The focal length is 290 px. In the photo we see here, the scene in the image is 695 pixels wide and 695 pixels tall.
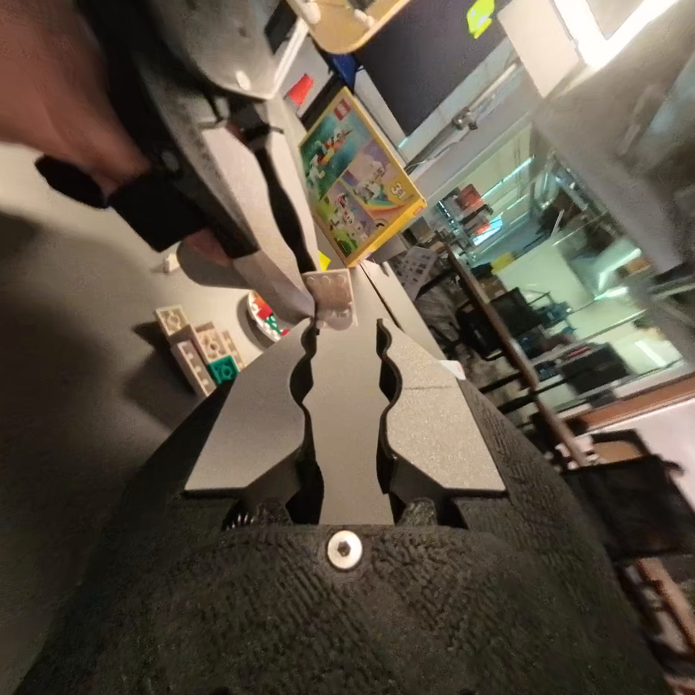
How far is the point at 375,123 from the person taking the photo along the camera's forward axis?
365.8 cm

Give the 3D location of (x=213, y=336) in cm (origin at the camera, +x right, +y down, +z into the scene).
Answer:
(-7.9, -0.6, 17.0)

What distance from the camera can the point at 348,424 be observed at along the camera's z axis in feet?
0.84

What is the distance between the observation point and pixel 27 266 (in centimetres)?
13.7

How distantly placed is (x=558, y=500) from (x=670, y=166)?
5616 mm

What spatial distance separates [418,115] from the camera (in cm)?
194.4

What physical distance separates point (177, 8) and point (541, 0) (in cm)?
82.3

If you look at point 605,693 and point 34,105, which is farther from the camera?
point 34,105

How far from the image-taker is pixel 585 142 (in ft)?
12.92

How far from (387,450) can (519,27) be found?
2.883 ft

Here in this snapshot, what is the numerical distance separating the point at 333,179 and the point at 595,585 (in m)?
0.48

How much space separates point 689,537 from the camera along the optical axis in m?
1.34

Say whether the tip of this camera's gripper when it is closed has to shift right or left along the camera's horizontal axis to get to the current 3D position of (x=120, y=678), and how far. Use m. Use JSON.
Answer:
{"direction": "left", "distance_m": 0.029}

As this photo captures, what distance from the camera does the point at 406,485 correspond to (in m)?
0.07

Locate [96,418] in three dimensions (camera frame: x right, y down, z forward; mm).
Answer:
(-109, 31, 127)

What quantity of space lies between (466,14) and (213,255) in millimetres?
2299

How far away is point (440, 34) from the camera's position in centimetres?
154.9

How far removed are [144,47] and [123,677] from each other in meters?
0.14

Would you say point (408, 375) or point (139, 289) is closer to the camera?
point (408, 375)

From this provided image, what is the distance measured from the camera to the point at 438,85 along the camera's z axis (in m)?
1.81

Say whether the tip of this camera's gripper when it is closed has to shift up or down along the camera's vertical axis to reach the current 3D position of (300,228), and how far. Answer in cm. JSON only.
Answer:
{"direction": "up", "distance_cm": 4.6}

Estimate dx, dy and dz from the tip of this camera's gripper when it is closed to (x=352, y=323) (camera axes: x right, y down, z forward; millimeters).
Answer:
(3, 1, 1)

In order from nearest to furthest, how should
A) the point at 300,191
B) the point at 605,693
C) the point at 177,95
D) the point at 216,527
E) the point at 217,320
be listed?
the point at 605,693, the point at 216,527, the point at 177,95, the point at 300,191, the point at 217,320

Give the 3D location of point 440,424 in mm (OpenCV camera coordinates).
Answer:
(25, 21, 79)

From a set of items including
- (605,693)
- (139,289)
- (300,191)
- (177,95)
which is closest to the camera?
(605,693)

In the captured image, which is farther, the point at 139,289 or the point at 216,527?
the point at 139,289

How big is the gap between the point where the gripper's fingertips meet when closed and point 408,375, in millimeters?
64
